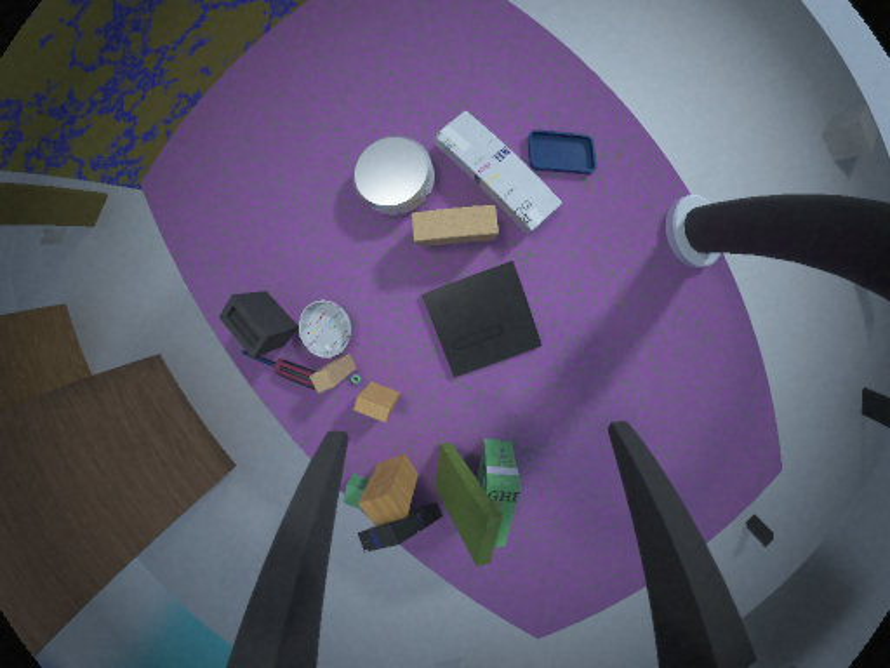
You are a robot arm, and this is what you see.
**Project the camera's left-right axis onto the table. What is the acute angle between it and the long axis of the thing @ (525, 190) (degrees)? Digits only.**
46

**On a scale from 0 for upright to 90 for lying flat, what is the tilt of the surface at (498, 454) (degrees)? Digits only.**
0

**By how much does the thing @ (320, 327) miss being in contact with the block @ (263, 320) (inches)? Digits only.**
0.4

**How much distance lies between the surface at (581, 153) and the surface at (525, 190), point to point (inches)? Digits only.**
3.9

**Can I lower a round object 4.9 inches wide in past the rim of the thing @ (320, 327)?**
no

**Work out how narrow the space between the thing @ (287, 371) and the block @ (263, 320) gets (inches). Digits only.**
0.6

